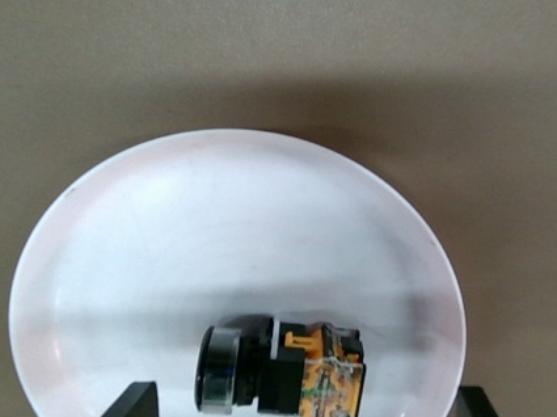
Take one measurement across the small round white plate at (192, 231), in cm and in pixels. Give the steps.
Physical size ≈ 18.4 cm
Edge pixels: (9, 327), (464, 327)
Size in the image = 464 - 9 = 455 px
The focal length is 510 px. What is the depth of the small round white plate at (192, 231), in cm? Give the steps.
Depth = focal length × physical size / size in the image = 510 × 18.4 / 455 = 20.6 cm
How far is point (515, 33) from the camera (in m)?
0.19
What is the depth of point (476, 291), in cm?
22.3
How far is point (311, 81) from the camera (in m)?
0.20
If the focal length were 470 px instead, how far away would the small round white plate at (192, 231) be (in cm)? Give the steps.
Depth = focal length × physical size / size in the image = 470 × 18.4 / 455 = 19.0 cm
